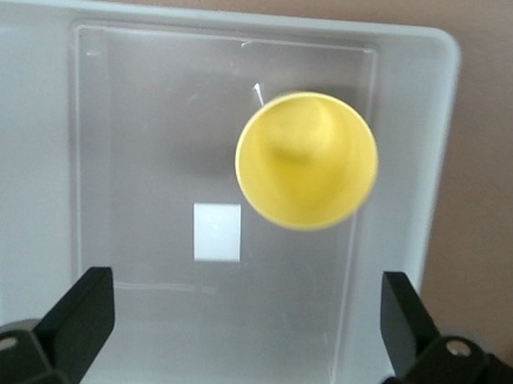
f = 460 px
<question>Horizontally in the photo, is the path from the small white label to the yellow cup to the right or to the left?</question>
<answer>Right</answer>
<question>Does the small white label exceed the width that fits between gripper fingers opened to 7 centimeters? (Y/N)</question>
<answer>N</answer>
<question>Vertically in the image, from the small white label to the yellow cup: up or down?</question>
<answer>Up</answer>
